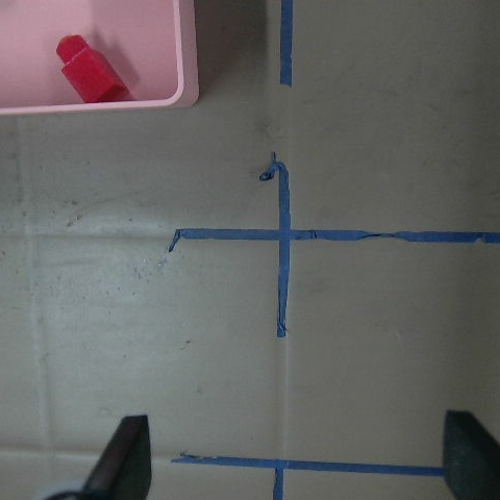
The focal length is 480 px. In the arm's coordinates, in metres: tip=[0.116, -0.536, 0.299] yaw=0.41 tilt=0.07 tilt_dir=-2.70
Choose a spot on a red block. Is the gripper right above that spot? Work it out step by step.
Red block: pixel (88, 72)
Going straight down, the gripper lands at: (295, 274)
Offset right in the picture ≈ -0.171 m
Offset up in the picture ≈ 0.182 m
Picture right, in the arm's axes = (cos(yaw), sin(yaw)) = (cos(0.41), sin(0.41)) = (0.917, 0.399)
Picture up, in the arm's axes = (-sin(yaw), cos(yaw)) = (-0.399, 0.917)
Move = offset right * picture right + offset up * picture up = -0.171 * (0.917, 0.399) + 0.182 * (-0.399, 0.917) = (-0.229, 0.099) m
Target = tip + move = (0.116, -0.536) + (-0.229, 0.099) = (-0.113, -0.437) m
Distance to move = sqrt((-0.229)^2 + 0.099^2) = 0.249 m
Lined up (within 0.02 m)? 0.249 >= 0.02, so no
